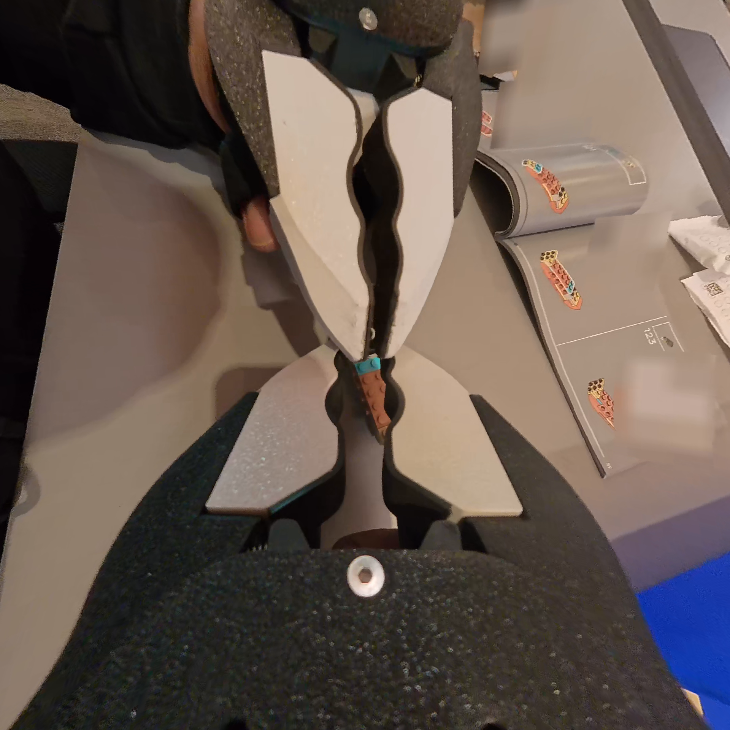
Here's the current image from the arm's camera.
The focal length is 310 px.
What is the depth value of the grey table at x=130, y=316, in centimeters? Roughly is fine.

18 centimeters

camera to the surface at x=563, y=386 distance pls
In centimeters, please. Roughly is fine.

22 centimeters

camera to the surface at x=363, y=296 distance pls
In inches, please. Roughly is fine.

4 inches

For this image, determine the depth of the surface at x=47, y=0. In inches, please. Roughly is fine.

6 inches

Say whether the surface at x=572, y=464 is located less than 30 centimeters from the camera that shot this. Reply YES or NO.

YES

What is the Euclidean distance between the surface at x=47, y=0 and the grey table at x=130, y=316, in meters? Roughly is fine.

0.15 meters

